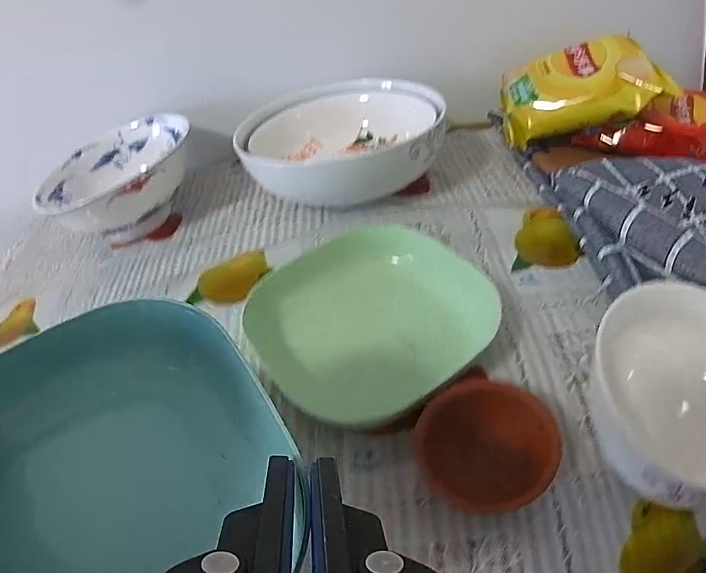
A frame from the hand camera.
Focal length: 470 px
Tell me by how much pixel (83, 84) is farther from the camera than pixel (629, 263).
7.0 inches

Which of pixel (35, 430) and pixel (636, 412) is the camera farther from?
pixel (636, 412)

Depth reading at pixel (226, 313)?
13.4 inches

In this image, which is closer: pixel (648, 137) or pixel (122, 76)?
pixel (648, 137)

